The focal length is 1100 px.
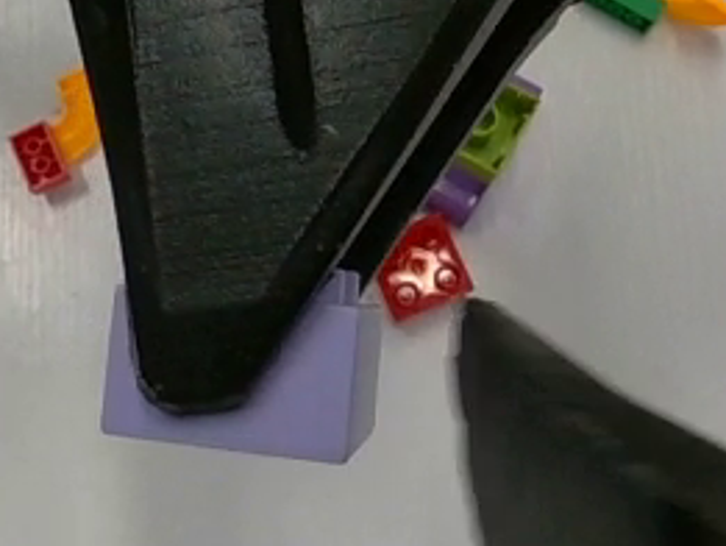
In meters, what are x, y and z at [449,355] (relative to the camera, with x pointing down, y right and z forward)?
(0.030, 0.031, 0.417)

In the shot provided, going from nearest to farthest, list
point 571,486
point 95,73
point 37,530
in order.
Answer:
point 571,486 < point 95,73 < point 37,530

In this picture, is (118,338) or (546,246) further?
(546,246)

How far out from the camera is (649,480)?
8.9 cm

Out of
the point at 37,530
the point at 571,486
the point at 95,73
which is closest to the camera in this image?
the point at 571,486

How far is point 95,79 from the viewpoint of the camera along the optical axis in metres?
0.129

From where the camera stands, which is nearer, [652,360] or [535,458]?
[535,458]

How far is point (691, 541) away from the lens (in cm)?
7.5

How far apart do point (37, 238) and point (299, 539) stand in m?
0.150

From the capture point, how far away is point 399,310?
0.401 meters

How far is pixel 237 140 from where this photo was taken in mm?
129

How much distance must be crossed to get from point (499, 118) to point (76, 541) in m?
0.217

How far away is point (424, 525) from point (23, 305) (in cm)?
17.1

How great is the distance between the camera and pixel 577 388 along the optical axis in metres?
0.112

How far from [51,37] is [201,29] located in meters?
0.319

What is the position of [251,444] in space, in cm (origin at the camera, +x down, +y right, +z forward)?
(2.1, -1.4, 13.7)

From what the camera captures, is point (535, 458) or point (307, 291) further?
point (307, 291)

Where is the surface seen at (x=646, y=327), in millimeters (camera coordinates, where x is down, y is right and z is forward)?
(19, 104, 422)

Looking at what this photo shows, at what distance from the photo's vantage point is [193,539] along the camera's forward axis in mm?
405

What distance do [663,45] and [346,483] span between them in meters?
0.208

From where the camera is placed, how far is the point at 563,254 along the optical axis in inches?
16.66

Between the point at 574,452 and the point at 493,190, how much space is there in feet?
1.092

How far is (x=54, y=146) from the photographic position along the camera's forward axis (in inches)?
15.83
